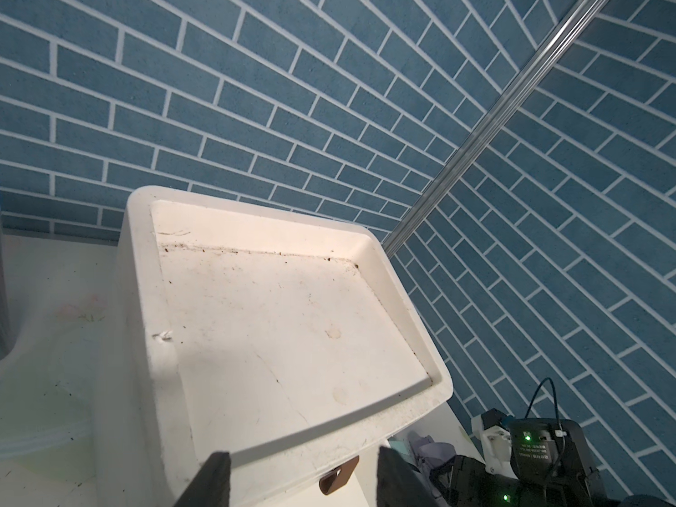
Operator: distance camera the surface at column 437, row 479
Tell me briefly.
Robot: Looks like 45.8 cm.
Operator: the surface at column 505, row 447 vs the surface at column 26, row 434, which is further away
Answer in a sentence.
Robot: My answer is the surface at column 505, row 447.
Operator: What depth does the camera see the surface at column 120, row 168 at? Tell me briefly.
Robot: Estimated at 43.8 cm.
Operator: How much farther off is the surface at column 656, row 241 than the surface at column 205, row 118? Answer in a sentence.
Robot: That's about 10.8 cm.
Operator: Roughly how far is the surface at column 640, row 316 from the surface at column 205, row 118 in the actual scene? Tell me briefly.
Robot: roughly 75.7 cm
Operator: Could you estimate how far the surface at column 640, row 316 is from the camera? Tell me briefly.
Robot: Somewhere near 56.0 cm.
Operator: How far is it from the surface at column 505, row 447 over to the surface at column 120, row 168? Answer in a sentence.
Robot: I'd say 65.5 cm.
